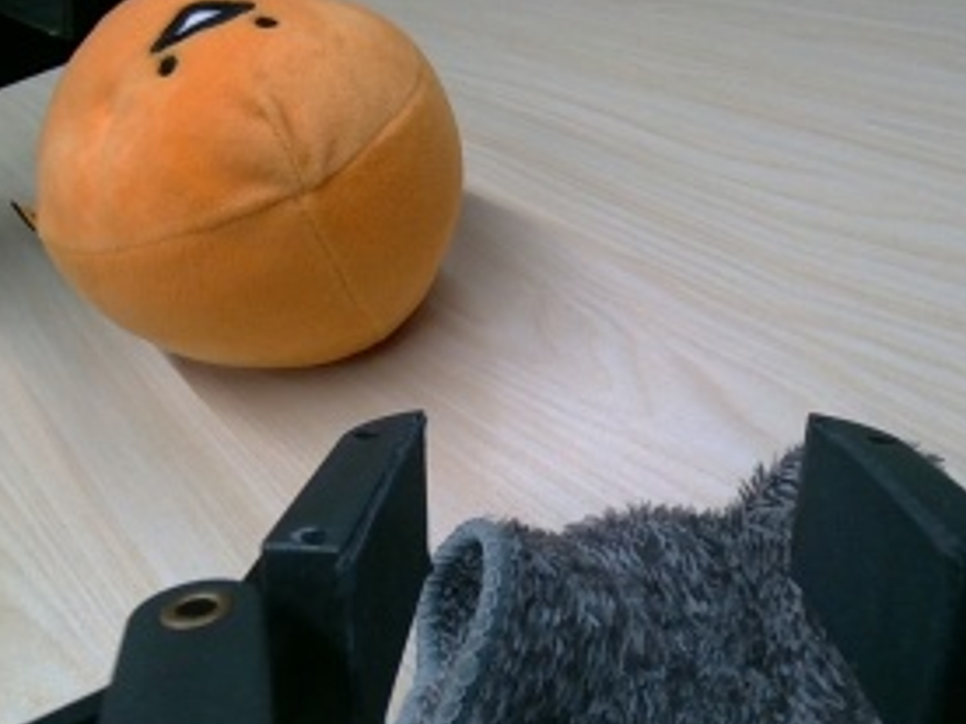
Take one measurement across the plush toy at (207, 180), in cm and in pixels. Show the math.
True span ≈ 11.4 cm
Edge pixels: (40, 180), (460, 180)
Apparent span = 460 − 40 = 420 px
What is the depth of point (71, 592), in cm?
20.2
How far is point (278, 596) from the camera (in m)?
0.067
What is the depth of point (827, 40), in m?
0.384
